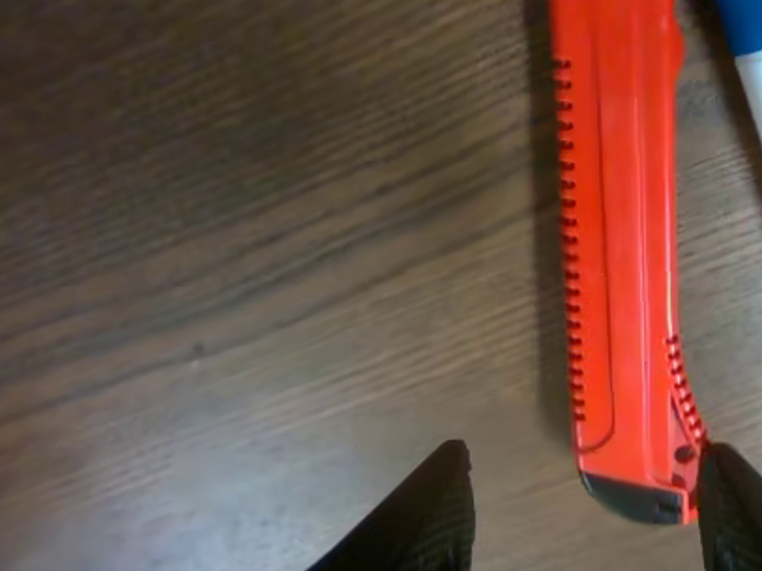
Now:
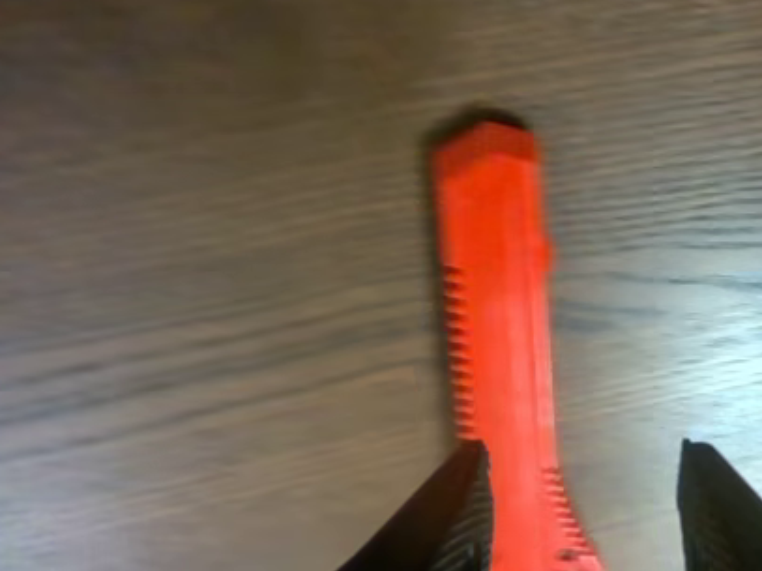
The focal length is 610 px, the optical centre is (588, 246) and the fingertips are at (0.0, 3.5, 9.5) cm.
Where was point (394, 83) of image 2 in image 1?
out of view
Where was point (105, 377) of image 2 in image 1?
[291, 245]
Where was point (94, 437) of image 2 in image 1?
[293, 315]
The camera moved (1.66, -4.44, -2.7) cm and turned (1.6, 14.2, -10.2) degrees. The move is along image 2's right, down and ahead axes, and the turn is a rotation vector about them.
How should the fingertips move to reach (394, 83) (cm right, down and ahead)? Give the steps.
Match in image 1: out of view, so can't triangulate
Depth by eye ≈ 13.7 cm
Right of the camera = (x - centre x) * depth / focal length = (394 - 588) * 13.7 / 610 = -4.4 cm
Down from the camera = (y - centre y) * depth / focal length = (83 - 246) * 13.7 / 610 = -3.7 cm
Offset = (right, down, depth) - fingertips = (-4.4, -3.7, 13.7) - (0.0, 3.5, 9.5) = (-4.4, -7.2, 4.2) cm
Would closing now pinch that exact spot? no
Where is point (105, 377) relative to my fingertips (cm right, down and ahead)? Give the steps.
Match in image 1: (291, 245)
Lens distortion: small
Corrected for the turn = (291, 245) rotated by (-1.6, -14.2, 10.2) degrees = (79, 187)
Parallax in y = 187 - 377 = -190 px
Pixels from centre = 187 - 246 = -59 px
Depth = (focal length * move down - pixels from centre * move ahead) / parallax = (610 * (-4.44) - (-59) * (-2.7)) / (-190) = (-2708.4 - 159.3) / (-190) = -2867.7 / (-190) = 15.1 cm
Right of the camera ≈ -12.1 cm
Down from the camera ≈ 3.3 cm
Offset = (right, down, depth) - fingertips = (-12.1, 3.3, 15.1) - (0.0, 3.5, 9.5) = (-12.1, -0.2, 5.6) cm
Would closing now pinch that exact spot? no
